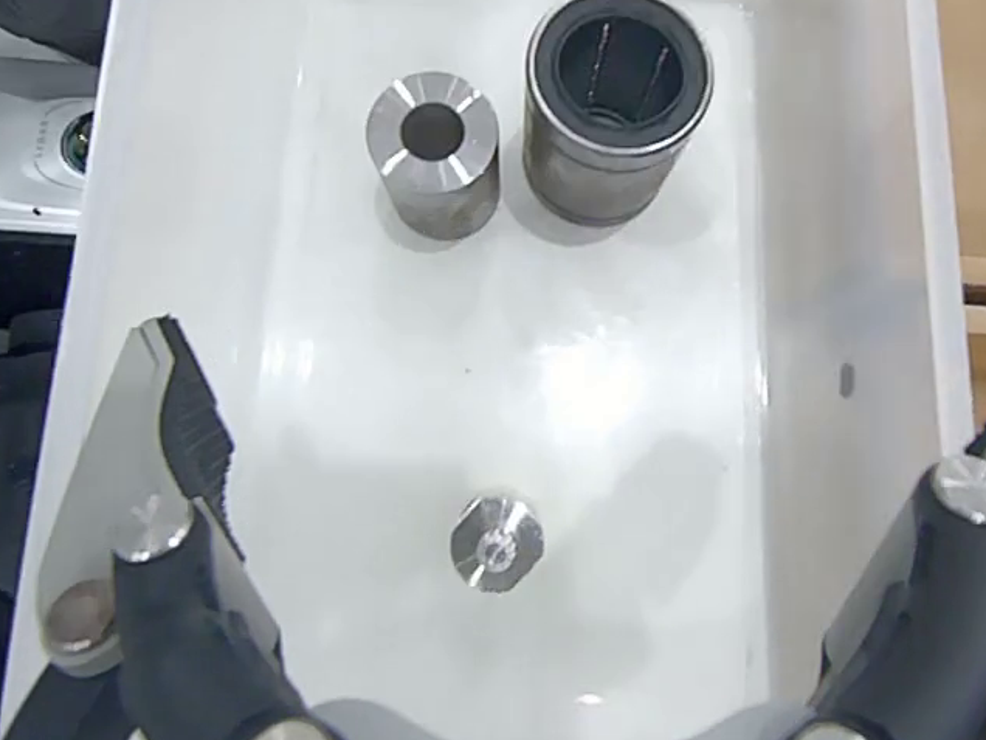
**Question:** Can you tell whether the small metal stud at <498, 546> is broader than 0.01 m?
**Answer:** Yes

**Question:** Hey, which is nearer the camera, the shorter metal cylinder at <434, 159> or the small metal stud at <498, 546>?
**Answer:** small metal stud

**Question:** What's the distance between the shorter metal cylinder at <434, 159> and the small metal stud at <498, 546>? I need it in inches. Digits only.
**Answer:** 4.5

